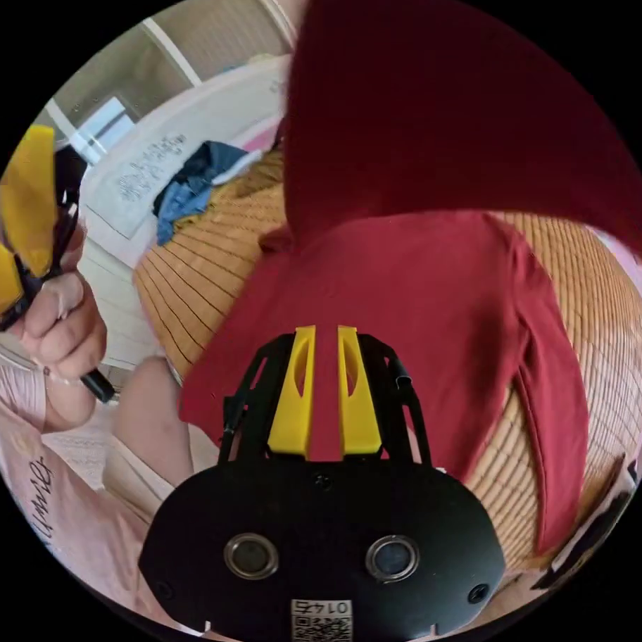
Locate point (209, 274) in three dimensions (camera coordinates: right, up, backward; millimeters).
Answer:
(-258, 109, -409)

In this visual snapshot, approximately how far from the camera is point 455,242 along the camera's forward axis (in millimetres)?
261

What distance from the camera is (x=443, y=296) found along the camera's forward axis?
23.7 cm

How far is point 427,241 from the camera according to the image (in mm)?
276

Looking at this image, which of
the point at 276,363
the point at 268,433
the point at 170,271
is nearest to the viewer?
the point at 268,433

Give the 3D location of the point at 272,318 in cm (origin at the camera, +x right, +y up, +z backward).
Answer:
(-7.4, 0.4, -29.8)

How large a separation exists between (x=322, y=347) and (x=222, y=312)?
21.2 centimetres

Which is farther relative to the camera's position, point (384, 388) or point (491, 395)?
point (491, 395)

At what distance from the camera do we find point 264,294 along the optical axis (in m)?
0.325

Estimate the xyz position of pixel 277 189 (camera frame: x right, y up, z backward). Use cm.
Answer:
(-12.4, 36.6, -47.6)

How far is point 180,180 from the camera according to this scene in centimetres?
54.8

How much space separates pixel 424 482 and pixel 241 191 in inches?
28.03

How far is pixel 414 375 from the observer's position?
0.694ft

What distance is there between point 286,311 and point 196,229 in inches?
20.91

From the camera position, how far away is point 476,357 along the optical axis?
19.4cm

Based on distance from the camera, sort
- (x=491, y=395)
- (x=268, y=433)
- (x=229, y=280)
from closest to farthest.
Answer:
(x=268, y=433), (x=491, y=395), (x=229, y=280)

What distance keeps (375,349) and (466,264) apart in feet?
0.850

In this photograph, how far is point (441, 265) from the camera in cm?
25.4

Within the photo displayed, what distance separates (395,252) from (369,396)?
0.880ft

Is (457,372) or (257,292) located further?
(257,292)

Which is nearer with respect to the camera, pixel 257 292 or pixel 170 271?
pixel 257 292

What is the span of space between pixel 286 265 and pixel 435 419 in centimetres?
32.2

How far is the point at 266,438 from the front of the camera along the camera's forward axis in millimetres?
59
